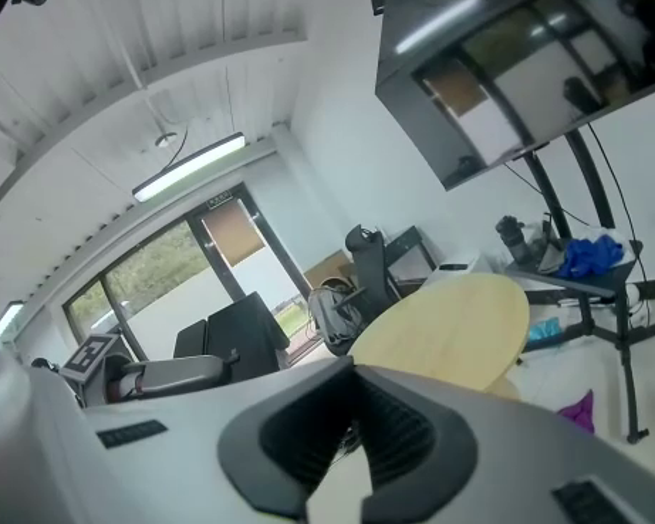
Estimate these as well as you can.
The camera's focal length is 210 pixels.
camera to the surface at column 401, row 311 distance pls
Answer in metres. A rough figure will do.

I'd estimate 0.75 m.

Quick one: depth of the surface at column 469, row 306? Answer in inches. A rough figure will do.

Somewhere near 20 in.

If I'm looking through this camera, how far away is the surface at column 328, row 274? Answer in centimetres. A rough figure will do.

262 cm, roughly.

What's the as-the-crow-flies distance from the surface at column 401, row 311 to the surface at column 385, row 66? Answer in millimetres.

My estimate is 1036 mm.

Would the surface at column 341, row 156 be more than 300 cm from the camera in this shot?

no

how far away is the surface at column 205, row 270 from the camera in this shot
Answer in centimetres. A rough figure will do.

Somewhere near 264 cm.

